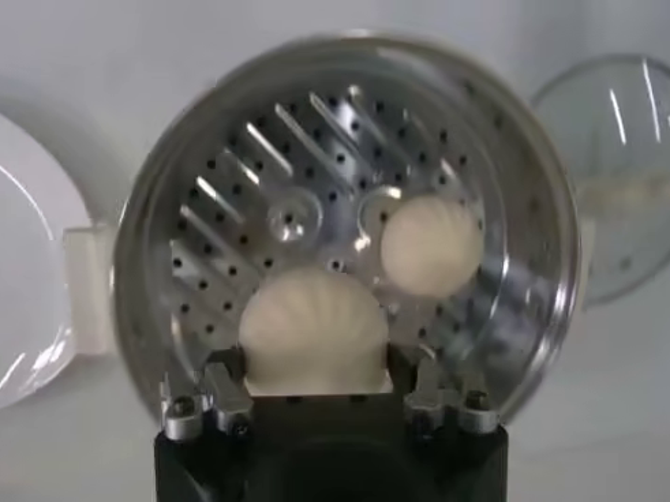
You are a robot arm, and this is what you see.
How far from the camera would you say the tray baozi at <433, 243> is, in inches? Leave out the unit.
12.4
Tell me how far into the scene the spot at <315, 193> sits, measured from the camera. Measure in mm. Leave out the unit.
334
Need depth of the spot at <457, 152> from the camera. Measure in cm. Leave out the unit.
34.8
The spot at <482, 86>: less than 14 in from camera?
yes
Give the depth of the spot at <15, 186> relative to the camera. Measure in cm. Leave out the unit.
40.5
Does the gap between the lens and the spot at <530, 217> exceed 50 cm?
no
